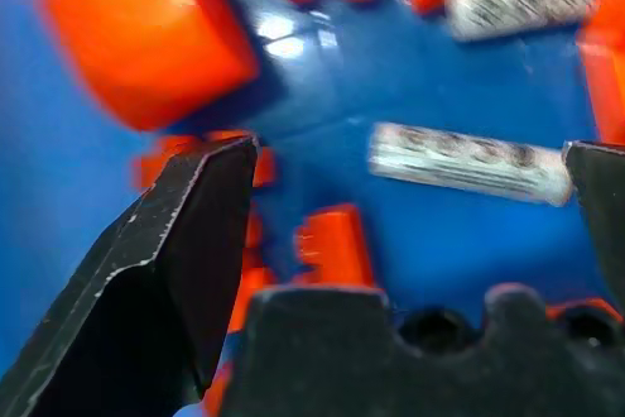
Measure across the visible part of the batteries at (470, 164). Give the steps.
Physical size ≈ 1.3 cm
Edges: (466, 189), (475, 137)
Apparent size = √((475 - 466)² + (189 - 137)²) = 53 px
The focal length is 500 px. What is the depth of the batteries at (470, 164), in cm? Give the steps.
Depth = focal length · physical size / apparent size = 500 · 1.3 / 53 = 12.3 cm
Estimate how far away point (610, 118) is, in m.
0.115
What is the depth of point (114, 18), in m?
0.103
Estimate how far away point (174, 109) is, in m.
0.113
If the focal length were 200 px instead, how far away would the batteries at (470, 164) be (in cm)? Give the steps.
Depth = focal length · physical size / apparent size = 200 · 1.3 / 53 = 4.9 cm
